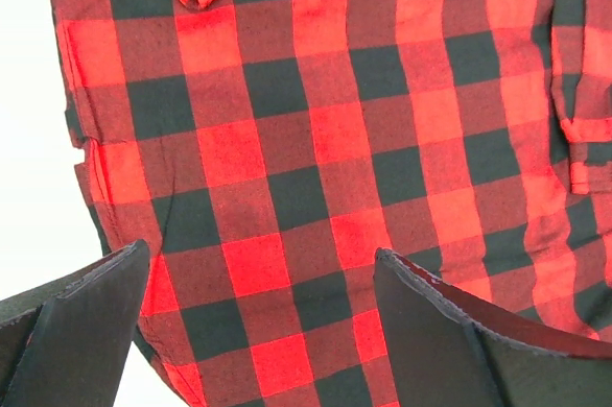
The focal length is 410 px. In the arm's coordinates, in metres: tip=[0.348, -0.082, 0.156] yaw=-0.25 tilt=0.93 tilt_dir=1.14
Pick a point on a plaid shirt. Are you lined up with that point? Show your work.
Plaid shirt: pixel (283, 115)
Where the gripper would land, going straight down: (222, 236)
Offset right in the picture ≈ 0.042 m
Offset up in the picture ≈ 0.087 m
Picture right, in the arm's axes = (cos(yaw), sin(yaw)) = (cos(-0.25), sin(-0.25)) = (0.969, -0.247)
Picture up, in the arm's axes = (-sin(yaw), cos(yaw)) = (0.247, 0.969)
Move = offset right * picture right + offset up * picture up = 0.042 * (0.969, -0.247) + 0.087 * (0.247, 0.969) = (0.062, 0.074) m
Target = tip + move = (0.348, -0.082) + (0.062, 0.074) = (0.410, -0.008) m
Distance to move = sqrt(0.062^2 + 0.074^2) = 0.097 m
Lined up (within 0.02 m)? 0.097 >= 0.02, so no
